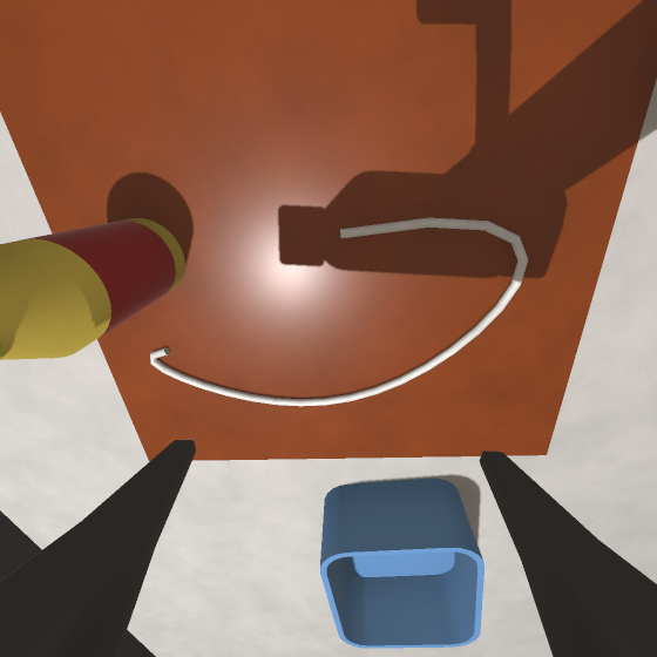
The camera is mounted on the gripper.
what depth is the point at x=400, y=413 at
In centimetres, please. Leave out the unit.

29.0

Estimate the camera's range to the bin at x=401, y=583. In centimetres, please. Leave out the unit.

38.6

Tell me the distance from the viewpoint to the bottle at x=81, y=284. In centimetres, please. Leave out the unit.

14.8

